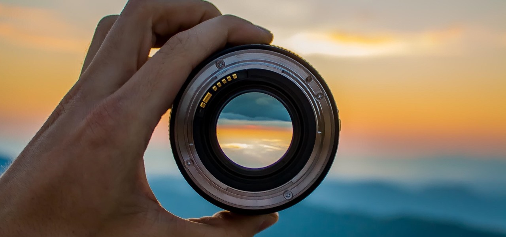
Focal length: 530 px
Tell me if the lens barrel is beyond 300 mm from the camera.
Nope.
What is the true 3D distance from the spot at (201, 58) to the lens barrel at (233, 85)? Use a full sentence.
The lens barrel at (233, 85) lies at a distance from the spot at (201, 58) of about 17 mm.
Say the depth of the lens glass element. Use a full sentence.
The lens glass element has a depth from the camera of 220 mm.
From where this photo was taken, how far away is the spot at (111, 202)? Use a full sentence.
The spot at (111, 202) sits 199 mm from the camera.
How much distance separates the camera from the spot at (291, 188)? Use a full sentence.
Along the camera's viewing axis, the spot at (291, 188) is 218 mm out.
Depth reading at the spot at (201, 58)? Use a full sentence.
From where the picture was taken, the spot at (201, 58) is about 219 mm away.
